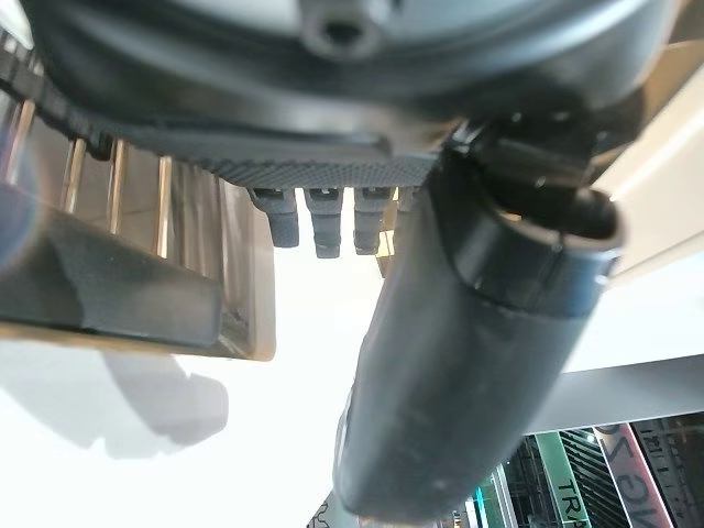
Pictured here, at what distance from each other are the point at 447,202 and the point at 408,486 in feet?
0.224

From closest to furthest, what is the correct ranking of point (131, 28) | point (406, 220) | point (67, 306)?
1. point (131, 28)
2. point (406, 220)
3. point (67, 306)

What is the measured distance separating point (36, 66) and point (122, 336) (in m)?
0.119

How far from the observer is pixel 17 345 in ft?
0.259

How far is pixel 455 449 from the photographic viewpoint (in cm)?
7.0

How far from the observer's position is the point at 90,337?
9.4cm

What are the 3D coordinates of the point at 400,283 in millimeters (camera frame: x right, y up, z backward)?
(6, -1, -62)

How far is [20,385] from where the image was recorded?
78 millimetres

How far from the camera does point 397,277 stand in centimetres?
6.4

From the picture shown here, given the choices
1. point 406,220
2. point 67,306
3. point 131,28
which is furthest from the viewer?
point 67,306

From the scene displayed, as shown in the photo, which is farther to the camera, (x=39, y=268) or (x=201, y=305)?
(x=201, y=305)

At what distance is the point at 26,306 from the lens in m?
0.081

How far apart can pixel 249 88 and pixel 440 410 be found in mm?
63

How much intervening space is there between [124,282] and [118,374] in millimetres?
30

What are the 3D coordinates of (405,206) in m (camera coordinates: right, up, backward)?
(0.013, 0.025, -0.115)

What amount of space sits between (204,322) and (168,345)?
22 millimetres

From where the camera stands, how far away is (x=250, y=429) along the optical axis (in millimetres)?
173

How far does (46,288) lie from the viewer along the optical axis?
87mm

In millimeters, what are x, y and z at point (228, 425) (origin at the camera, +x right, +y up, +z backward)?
(-65, -69, -156)

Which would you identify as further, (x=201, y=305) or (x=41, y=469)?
(x=201, y=305)

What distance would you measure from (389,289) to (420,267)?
0.036 feet

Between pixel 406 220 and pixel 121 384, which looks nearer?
pixel 406 220

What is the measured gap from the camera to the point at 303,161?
0.212 feet
